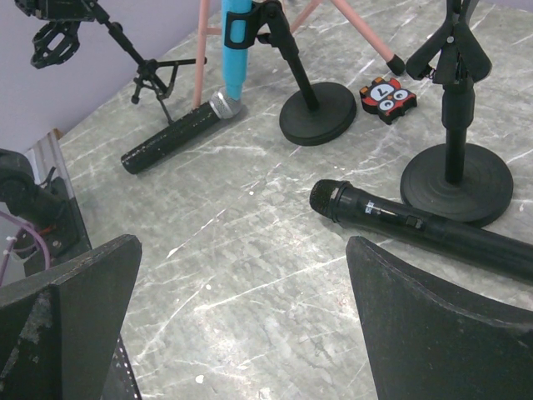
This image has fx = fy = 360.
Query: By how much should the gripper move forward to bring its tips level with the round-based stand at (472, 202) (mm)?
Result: 154 mm in the pointing direction.
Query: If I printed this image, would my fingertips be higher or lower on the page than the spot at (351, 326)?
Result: The fingertips are higher in the image.
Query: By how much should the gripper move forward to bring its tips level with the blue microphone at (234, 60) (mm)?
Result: 341 mm in the pointing direction.
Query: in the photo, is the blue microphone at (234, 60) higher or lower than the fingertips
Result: In the photo, the blue microphone at (234, 60) appears higher than the fingertips.
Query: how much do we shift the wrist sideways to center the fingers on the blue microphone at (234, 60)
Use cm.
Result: About 2.1 cm to the left, I think.
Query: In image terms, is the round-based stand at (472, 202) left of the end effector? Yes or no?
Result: no
